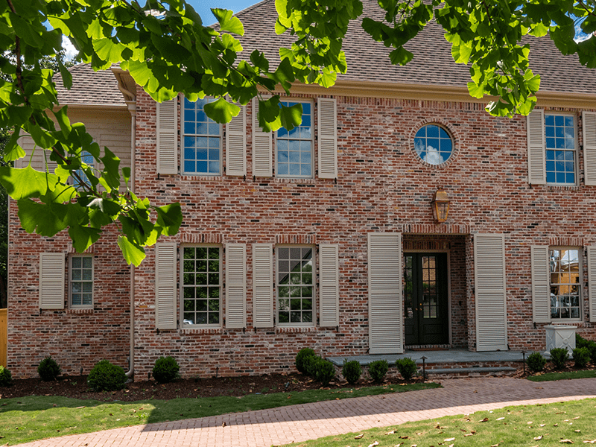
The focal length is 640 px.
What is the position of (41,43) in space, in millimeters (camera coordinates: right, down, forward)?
(-985, -700, 2643)

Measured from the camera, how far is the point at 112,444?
7497mm

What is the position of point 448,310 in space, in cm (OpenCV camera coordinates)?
(328, 190, 1374)

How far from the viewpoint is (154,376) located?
1199 centimetres

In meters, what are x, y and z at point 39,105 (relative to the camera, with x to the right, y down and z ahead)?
(-1.09, -0.50, 2.89)

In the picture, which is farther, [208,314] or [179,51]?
[208,314]

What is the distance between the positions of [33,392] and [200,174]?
4848mm

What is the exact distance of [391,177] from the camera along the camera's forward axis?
42.6 feet

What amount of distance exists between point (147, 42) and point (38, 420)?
7403 millimetres

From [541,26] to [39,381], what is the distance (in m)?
12.2

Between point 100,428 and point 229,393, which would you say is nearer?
point 100,428

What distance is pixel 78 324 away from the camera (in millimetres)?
13653

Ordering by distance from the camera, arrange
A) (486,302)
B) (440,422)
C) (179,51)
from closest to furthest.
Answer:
(179,51) < (440,422) < (486,302)

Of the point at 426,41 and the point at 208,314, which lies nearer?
the point at 208,314

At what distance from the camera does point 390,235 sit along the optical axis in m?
12.9

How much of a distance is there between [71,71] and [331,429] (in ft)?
37.3

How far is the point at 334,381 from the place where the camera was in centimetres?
1115

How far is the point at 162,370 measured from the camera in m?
11.9

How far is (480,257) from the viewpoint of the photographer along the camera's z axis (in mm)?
12931

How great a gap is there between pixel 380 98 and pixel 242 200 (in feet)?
11.5

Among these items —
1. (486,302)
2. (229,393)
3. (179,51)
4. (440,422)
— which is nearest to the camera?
(179,51)

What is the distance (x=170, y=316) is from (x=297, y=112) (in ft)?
30.7

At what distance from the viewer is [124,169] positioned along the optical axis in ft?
9.36
